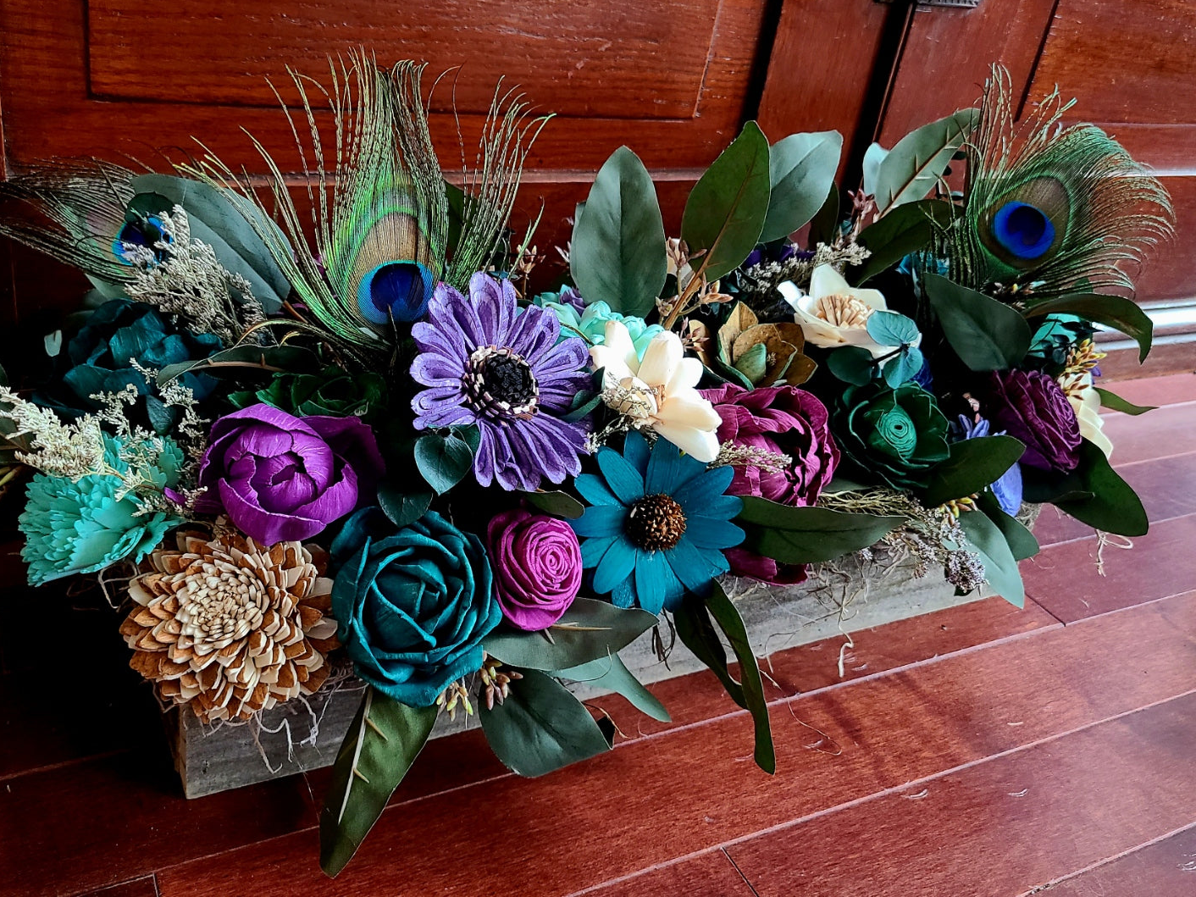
Query: I want to know how far the wooden box planter is from the camera. In meters, please. Round it.
Result: Looks like 0.65 m.
Query: I want to know how far the dried baby's breath sprig at 192,282 is from the camera. In meters, please. Round it.
Result: Looks like 0.52 m.
Query: I want to know how far the peacock feather at 378,202 is from the camera. In meters, please. Round it.
Result: Looks like 0.52 m.
Query: I want to know how far the purple daisy flower at 501,383 is from the camera. In meters, please. Round it.
Result: Looks like 0.50 m.
